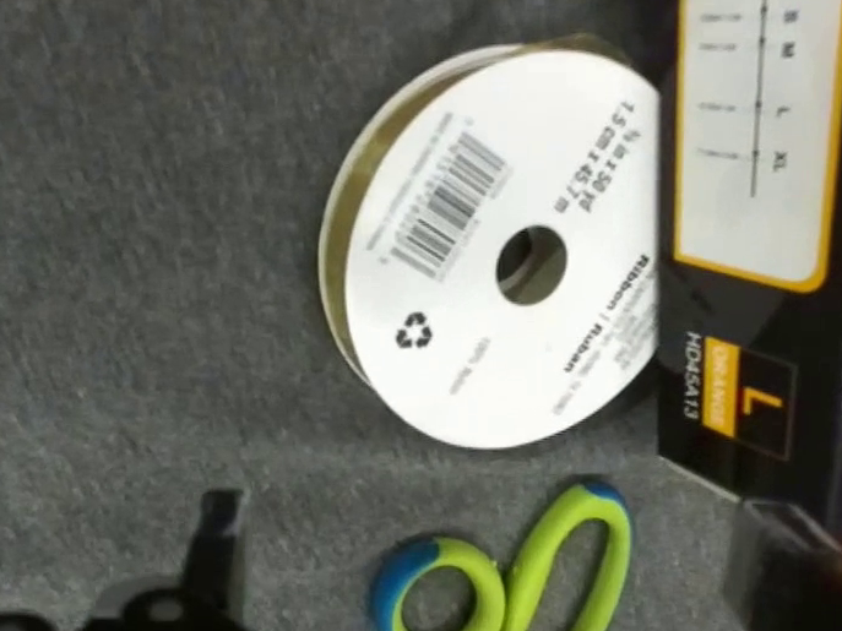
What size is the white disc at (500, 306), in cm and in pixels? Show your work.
Physical size ~ 9.8 cm
Endpoints: (498, 448), (504, 59)
Apparent size = sqrt((504 - 498)**2 + (448 - 59)**2) = 389 px
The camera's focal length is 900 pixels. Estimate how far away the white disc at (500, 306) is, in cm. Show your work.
Distance = focal length * physical size / apparent size = 900 * 9.8 / 389 = 22.7 cm
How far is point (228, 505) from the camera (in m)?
0.15
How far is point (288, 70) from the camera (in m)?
0.21
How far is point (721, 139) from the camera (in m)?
0.20
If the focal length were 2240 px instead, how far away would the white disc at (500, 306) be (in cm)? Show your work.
Distance = focal length * physical size / apparent size = 2240 * 9.8 / 389 = 56.4 cm
